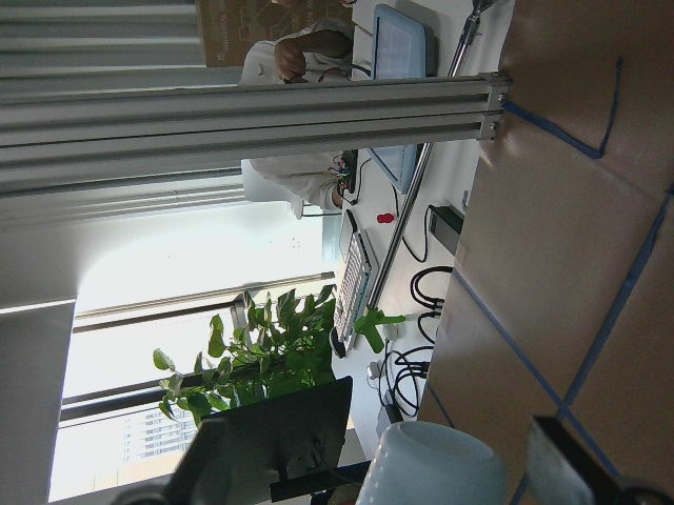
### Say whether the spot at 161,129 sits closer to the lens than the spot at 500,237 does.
Yes.

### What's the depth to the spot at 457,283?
About 675 mm.

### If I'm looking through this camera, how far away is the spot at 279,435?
It's roughly 1064 mm from the lens.

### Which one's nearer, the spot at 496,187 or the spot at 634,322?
Pretty sure it's the spot at 634,322.

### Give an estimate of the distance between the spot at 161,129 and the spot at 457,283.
Estimated: 432 mm.

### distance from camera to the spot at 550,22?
Approximately 444 mm.

